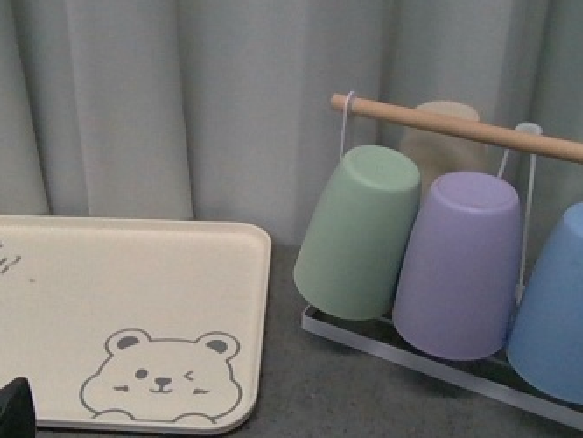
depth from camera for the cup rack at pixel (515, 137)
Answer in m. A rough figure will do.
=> about 0.49 m
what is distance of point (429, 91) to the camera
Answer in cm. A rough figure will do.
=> about 63 cm
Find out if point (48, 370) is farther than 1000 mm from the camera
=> no
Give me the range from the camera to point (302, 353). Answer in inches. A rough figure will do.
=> about 21 in
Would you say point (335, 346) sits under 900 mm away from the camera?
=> yes
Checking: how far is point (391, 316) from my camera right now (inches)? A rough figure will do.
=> about 21 in
